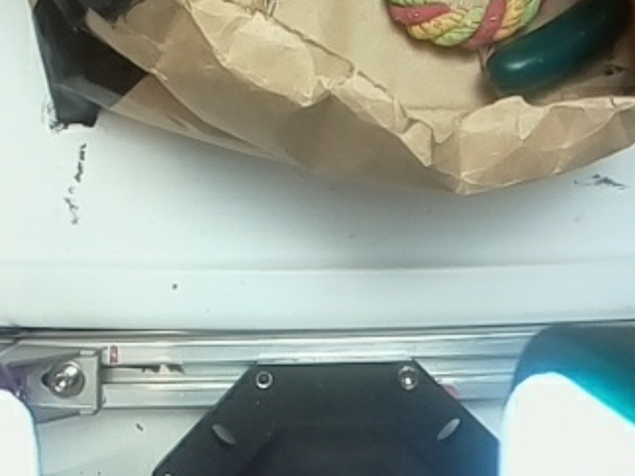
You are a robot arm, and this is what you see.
**Determine whether the spot at pixel 469,165 is positioned farther from the camera than the spot at pixel 481,337.
1. Yes 2. No**
2

**What's the distance from my viewpoint to the spot at pixel 557,302?
1. 138 mm 2. 1402 mm 3. 647 mm 4. 298 mm**
4

**How long would a straight line from the spot at pixel 557,302 to the spot at pixel 481,337 be?
1. 18 mm 2. 4 mm 3. 37 mm 4. 9 mm**
3

**please estimate depth for the spot at pixel 46,183
1. 459 mm 2. 280 mm 3. 170 mm**
2

**Depth to the spot at pixel 624,181, please.
1. 468 mm 2. 299 mm 3. 191 mm**
2

**Along the viewing direction, how far away is the spot at pixel 75,120?
1. 660 mm 2. 278 mm 3. 180 mm 4. 428 mm**
2

